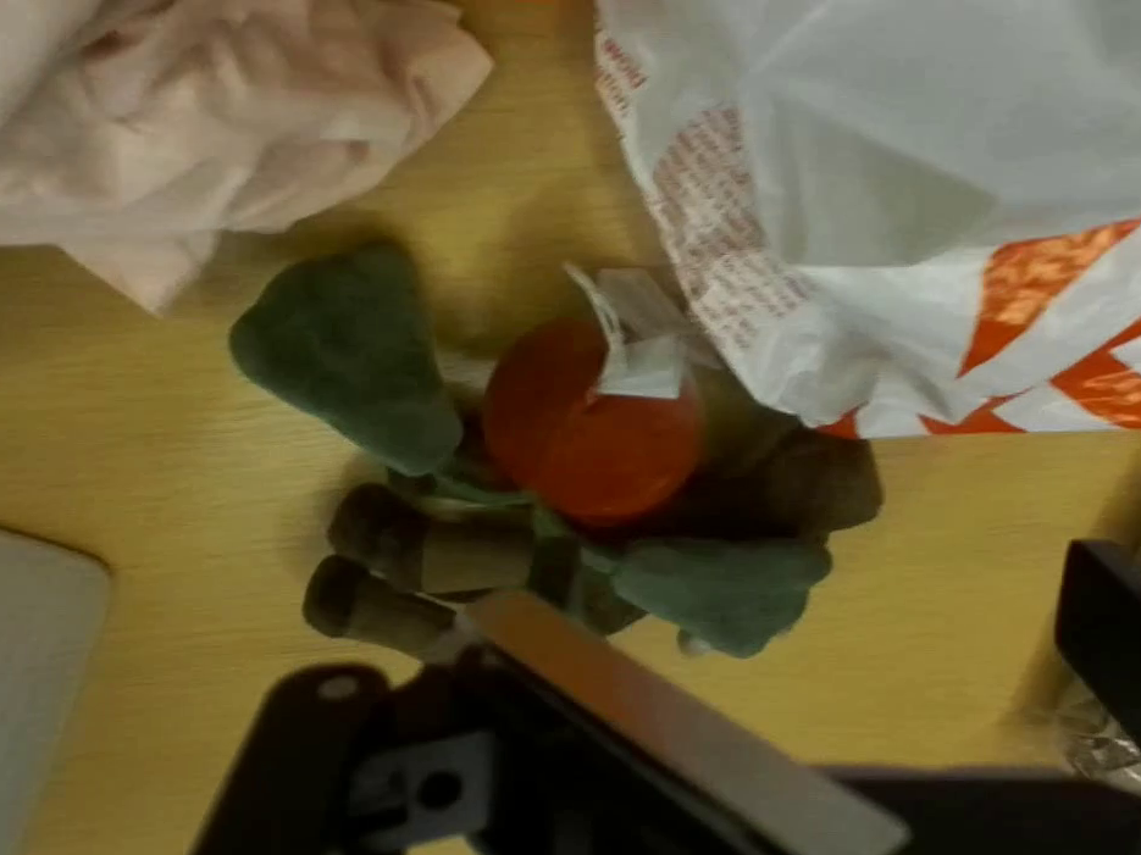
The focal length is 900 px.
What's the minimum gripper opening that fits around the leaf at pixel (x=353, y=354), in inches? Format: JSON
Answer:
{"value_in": 2.0}
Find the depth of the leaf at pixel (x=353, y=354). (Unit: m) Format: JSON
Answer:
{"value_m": 0.280}
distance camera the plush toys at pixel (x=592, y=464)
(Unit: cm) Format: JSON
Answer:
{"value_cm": 28.5}
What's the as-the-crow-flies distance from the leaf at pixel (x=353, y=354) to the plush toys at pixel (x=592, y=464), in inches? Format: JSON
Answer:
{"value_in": 3.2}
